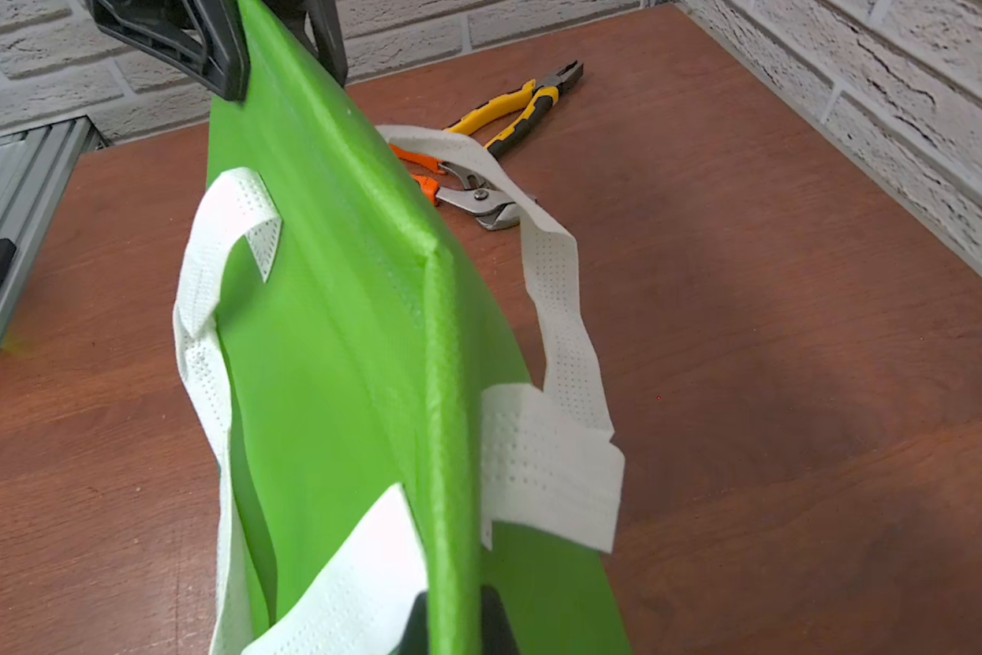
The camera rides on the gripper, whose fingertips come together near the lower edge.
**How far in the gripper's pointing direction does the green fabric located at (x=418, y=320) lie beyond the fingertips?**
19 mm

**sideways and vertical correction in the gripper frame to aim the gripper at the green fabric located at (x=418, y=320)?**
Left: 8 mm / up: 47 mm

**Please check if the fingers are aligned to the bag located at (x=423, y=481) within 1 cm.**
No

